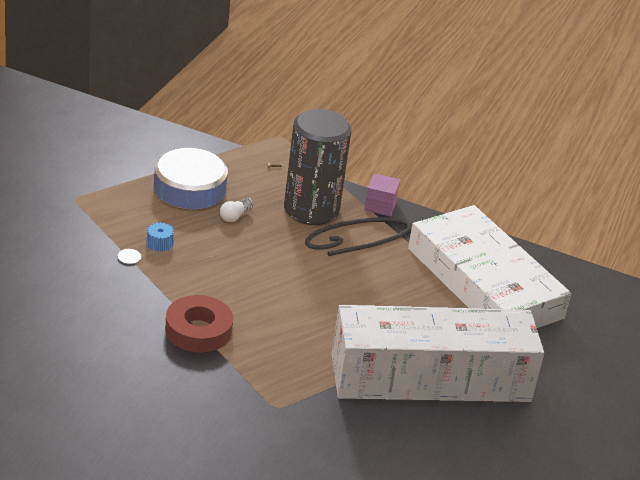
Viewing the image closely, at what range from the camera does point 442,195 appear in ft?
10.79

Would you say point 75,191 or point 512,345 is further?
point 75,191

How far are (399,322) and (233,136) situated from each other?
1.91 meters

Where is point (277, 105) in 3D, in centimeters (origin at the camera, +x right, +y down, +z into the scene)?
(-9.8, -31.2, 350.9)

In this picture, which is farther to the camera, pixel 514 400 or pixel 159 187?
pixel 159 187

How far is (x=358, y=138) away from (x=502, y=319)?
1.92 meters

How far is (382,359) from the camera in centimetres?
149.7

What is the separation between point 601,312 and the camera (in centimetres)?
168.5

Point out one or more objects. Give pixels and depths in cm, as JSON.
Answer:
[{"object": "bulb", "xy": [235, 209], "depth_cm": 172.9}]

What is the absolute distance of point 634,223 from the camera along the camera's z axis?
129.28 inches

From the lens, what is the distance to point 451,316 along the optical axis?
5.053ft

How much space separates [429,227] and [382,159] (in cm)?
167.1

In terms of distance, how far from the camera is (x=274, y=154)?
1.86m

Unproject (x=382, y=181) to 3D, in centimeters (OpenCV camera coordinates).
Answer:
(7.4, -6.9, 178.6)

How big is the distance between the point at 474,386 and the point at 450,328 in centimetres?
6.4

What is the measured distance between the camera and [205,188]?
5.695 feet

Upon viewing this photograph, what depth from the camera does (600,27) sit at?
4.00 metres
